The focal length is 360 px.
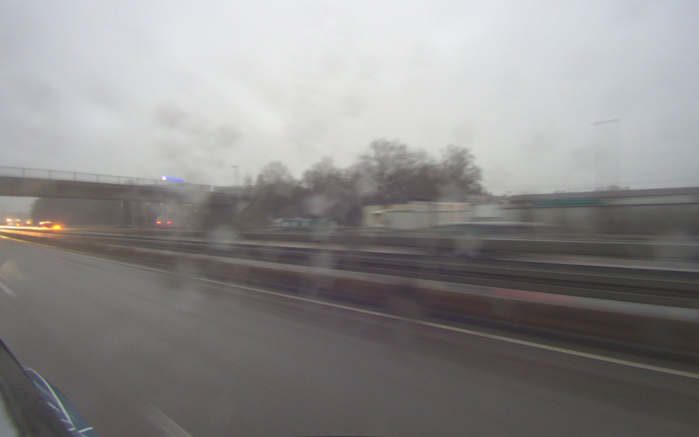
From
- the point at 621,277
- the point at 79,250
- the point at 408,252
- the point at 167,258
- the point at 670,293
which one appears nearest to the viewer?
the point at 670,293

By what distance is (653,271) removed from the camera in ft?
16.1

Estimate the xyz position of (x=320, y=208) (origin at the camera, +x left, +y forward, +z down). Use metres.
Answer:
(2.99, 46.54, -1.12)

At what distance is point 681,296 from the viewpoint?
417cm

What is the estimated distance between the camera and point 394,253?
7.66 metres

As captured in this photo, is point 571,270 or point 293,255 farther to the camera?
point 293,255

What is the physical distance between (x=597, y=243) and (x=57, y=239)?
33852 mm

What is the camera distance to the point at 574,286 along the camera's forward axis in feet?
16.1

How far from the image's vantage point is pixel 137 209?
5345 cm

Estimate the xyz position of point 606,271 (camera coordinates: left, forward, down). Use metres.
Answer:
(-3.63, 5.02, 0.73)

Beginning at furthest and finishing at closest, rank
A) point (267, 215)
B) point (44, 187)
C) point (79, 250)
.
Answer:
point (267, 215)
point (44, 187)
point (79, 250)

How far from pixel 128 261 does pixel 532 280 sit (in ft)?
47.1

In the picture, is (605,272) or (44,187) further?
(44,187)

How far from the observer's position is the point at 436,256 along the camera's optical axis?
23.2 feet

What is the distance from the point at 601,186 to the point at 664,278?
79.6ft

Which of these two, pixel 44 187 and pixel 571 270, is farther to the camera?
pixel 44 187

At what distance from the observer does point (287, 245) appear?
392 inches

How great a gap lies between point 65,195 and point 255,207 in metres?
27.0

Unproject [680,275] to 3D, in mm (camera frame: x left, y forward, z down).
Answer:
(-4084, 4405, 687)

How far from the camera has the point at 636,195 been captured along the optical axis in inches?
1122

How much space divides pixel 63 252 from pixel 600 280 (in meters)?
23.5

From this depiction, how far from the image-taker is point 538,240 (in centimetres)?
540

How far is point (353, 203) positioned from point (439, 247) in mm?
40953
